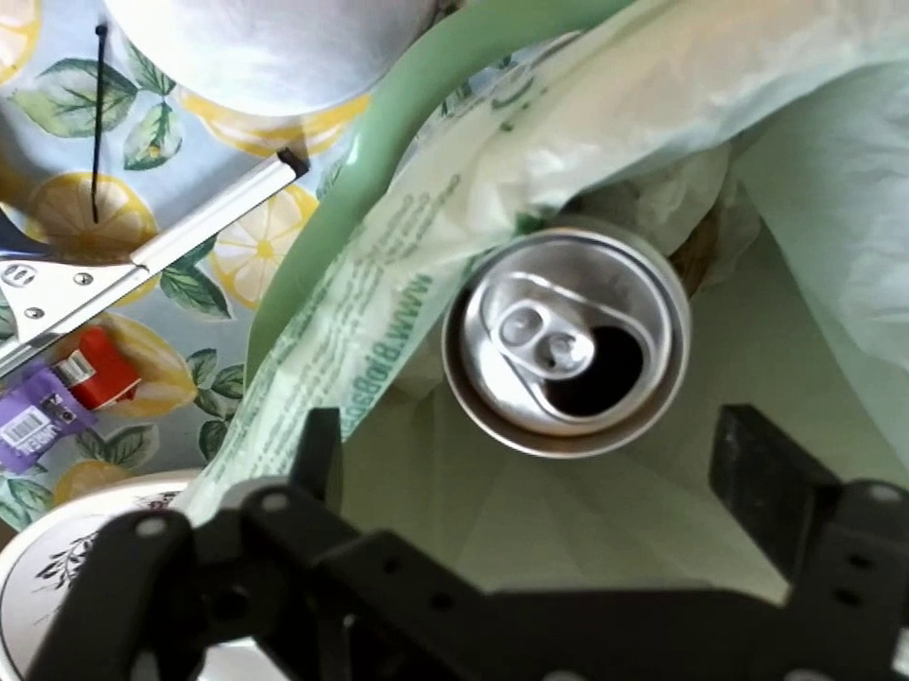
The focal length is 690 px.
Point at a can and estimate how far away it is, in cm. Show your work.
Position in the image: (567, 323)
Edges: (460, 404), (679, 281)
Span in the image = √((679 - 460)² + (404 - 281)²) = 251 px
True span ≈ 5.6 cm
Distance = focal length × true span / span in the image = 690 × 5.6 / 251 = 15.4 cm
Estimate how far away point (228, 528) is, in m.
0.115
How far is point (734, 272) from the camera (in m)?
0.321
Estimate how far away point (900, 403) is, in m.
0.208
